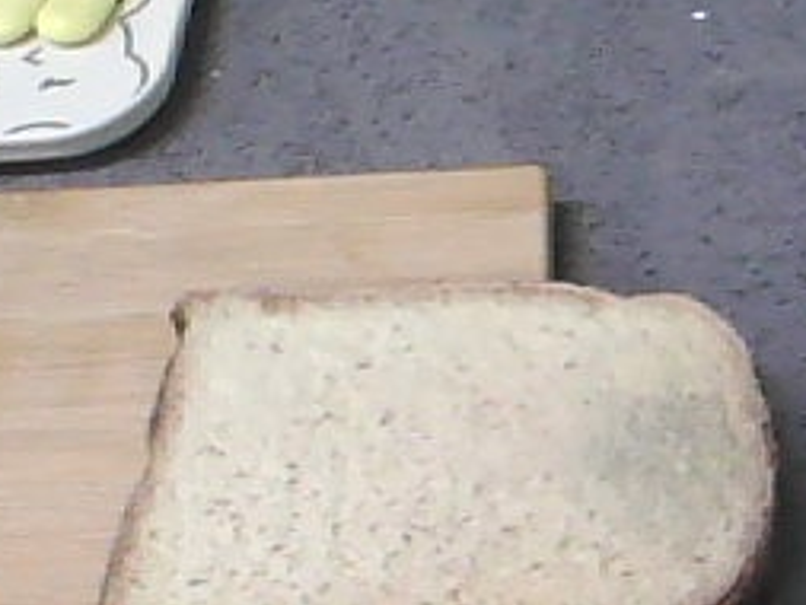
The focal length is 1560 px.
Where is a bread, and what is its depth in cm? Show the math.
Position in the image: (438, 491)
Opposite edges: (132, 501), (772, 489)
Span in the image = √((772 - 132)² + (501 - 489)²) = 640 px
Real span ≈ 13.4 cm
Depth = focal length · real span / span in the image = 1560 · 13.4 / 640 = 32.7 cm
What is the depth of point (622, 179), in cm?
43.9
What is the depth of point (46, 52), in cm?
50.7
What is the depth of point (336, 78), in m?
0.486
